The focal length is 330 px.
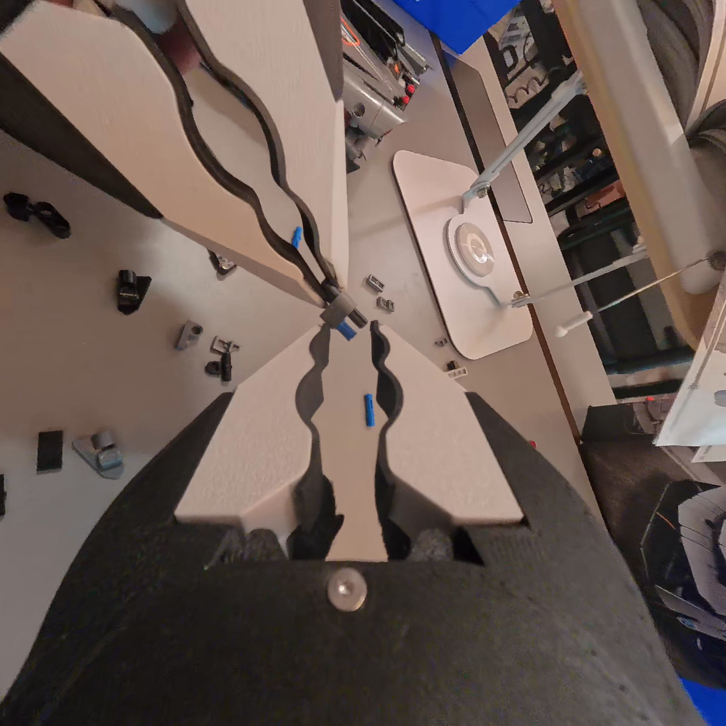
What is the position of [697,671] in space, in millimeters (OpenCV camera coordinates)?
(365, 338, 385)

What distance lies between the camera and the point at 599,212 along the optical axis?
45.53 inches

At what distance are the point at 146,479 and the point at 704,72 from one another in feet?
1.059

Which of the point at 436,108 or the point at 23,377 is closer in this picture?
the point at 23,377

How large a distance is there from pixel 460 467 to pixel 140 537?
0.063 m

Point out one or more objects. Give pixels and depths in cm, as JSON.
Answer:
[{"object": "small assembly", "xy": [342, 309], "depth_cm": 12.8}, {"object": "table", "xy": [60, 339], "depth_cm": 15.0}]

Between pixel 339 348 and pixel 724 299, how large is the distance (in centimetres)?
22.9

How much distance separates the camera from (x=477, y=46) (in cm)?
54.5

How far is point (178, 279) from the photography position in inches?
7.42

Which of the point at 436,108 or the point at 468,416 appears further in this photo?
the point at 436,108

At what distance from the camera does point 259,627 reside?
45 mm

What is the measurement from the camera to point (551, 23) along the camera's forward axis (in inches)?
64.88

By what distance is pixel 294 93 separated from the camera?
0.086m

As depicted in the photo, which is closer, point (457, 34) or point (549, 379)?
point (549, 379)

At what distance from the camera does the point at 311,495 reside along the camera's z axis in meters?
0.074

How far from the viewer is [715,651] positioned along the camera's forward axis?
14.55 inches

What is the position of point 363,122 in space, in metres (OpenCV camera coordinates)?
(0.000, -0.169, 0.234)

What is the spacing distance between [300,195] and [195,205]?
3.1 cm
